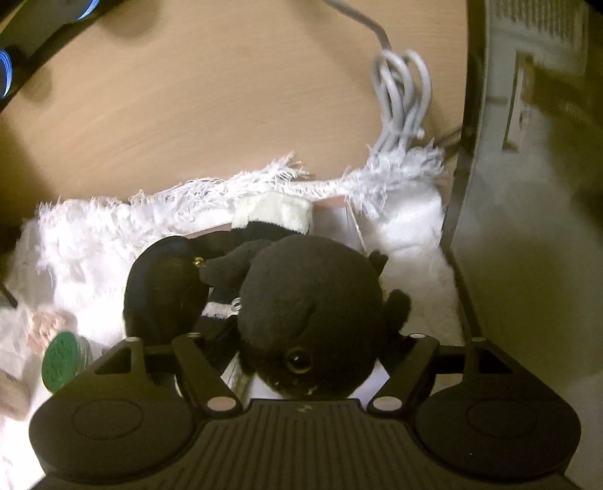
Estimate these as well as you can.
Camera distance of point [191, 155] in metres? 0.244 metres.
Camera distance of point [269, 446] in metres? 0.043 metres.
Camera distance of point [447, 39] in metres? 0.157 metres.
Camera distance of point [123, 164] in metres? 0.238 metres.
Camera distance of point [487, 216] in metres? 0.172 metres.
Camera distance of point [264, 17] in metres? 0.154 metres.
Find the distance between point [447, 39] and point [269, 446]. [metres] 0.271 metres.
